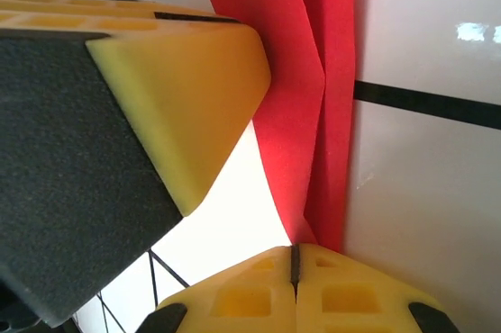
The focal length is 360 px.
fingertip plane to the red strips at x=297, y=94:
0.4 in.
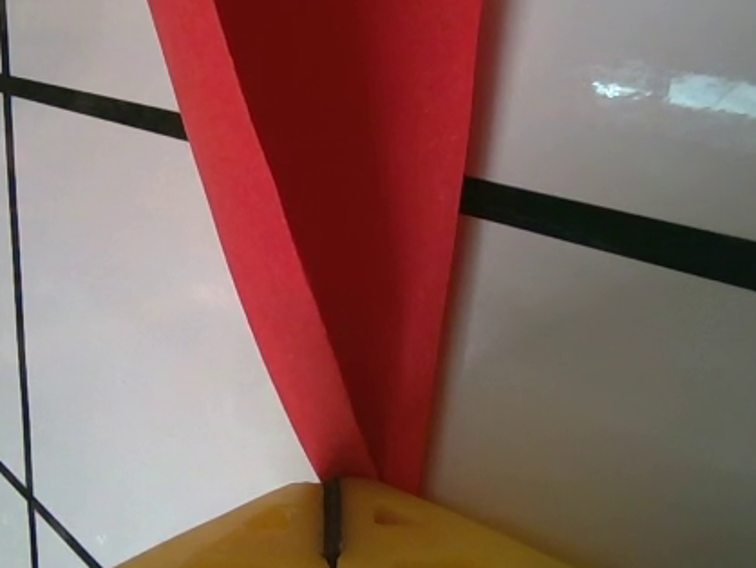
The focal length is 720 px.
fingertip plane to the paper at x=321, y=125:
0.4 in.
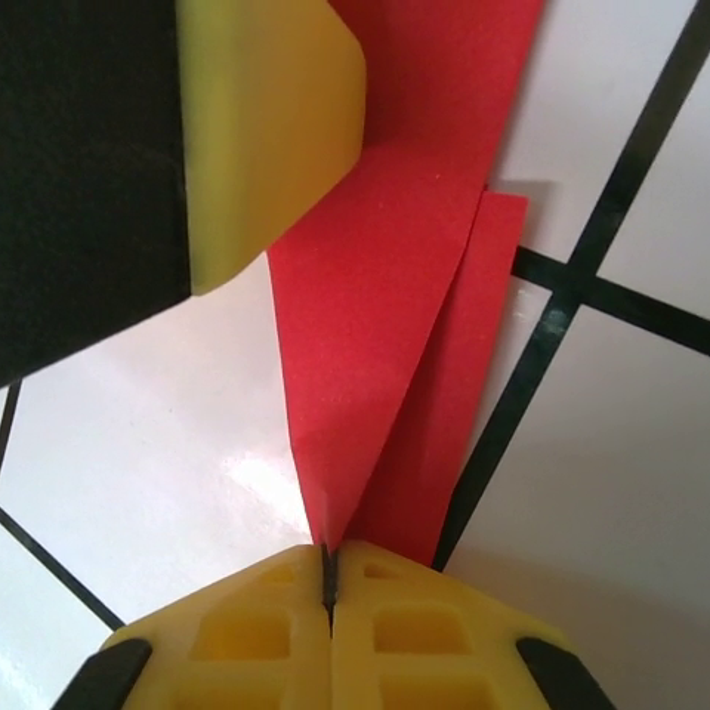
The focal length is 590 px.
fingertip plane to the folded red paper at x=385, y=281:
0.6 in.
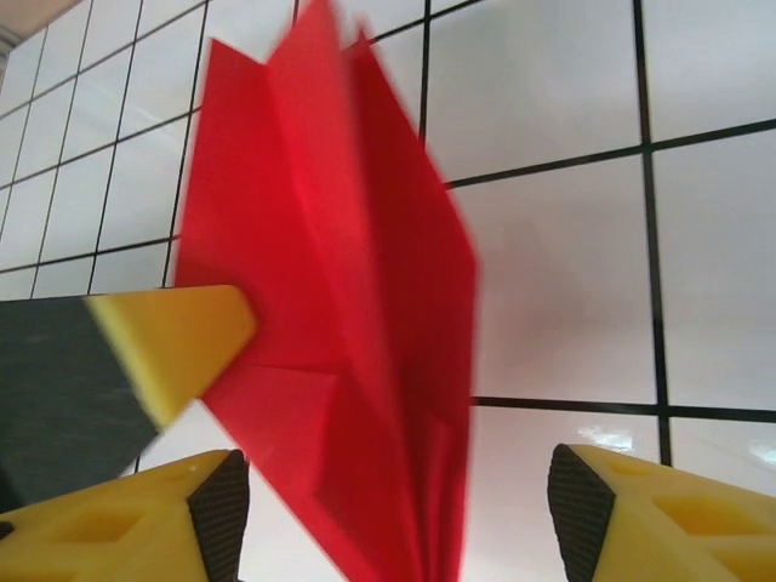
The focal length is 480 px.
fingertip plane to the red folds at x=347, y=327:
1.9 in.
